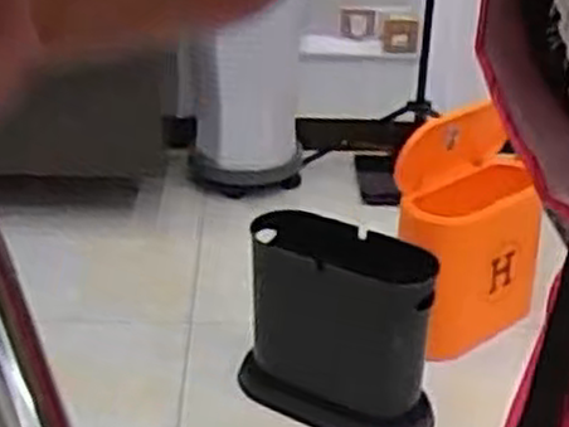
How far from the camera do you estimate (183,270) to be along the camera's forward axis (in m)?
1.896

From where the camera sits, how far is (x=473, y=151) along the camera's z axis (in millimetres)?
1799

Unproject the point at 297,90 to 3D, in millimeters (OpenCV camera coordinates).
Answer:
(31, -286, 2188)

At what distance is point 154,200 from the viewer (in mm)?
1993

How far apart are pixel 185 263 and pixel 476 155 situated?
24.09 inches

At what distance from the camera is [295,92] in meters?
2.185

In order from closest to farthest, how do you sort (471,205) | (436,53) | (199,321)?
(471,205), (199,321), (436,53)

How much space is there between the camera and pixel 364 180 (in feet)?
7.398

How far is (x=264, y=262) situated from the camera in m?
1.562

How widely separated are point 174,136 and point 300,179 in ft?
1.013

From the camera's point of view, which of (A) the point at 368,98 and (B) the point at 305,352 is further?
(A) the point at 368,98

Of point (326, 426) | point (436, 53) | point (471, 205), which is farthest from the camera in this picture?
point (436, 53)

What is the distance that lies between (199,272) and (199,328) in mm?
122

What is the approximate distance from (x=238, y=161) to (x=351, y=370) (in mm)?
706

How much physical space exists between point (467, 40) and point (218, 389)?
0.933 meters

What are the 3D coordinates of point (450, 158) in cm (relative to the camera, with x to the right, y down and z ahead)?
(29.4, -9.9, 168.1)

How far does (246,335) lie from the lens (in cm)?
186.7

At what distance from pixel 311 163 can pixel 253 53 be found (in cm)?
31.8

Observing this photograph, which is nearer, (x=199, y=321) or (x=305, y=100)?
(x=199, y=321)

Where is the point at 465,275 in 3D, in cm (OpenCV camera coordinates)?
(31.3, 10.7, 164.4)

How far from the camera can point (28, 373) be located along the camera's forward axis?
257 millimetres

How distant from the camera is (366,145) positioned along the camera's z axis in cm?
227.9

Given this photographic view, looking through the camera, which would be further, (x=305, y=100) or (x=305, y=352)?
(x=305, y=100)
